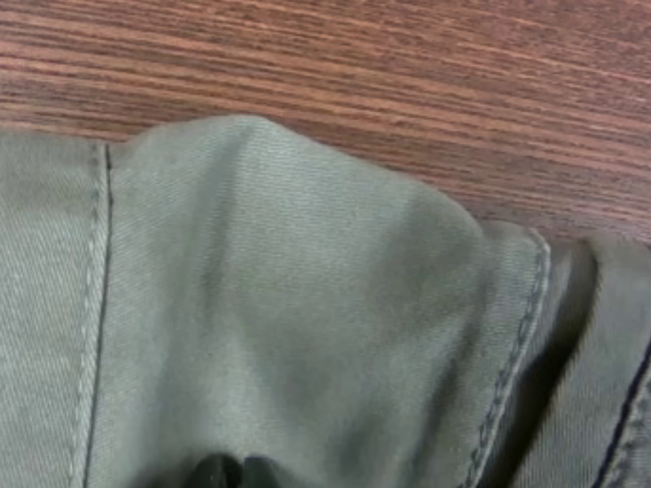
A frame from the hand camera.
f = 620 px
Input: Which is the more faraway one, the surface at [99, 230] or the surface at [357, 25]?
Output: The surface at [357, 25].
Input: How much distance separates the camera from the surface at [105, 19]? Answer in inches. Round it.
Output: 4 in.
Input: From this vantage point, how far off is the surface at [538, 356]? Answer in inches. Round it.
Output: 5 in.
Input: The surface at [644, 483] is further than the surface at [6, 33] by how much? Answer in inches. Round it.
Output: 1 in.
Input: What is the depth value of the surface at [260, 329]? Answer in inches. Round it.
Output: 4 in.
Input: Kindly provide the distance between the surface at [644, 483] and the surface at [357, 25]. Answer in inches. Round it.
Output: 4 in.
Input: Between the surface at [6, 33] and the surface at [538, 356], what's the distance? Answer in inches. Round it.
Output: 4 in.
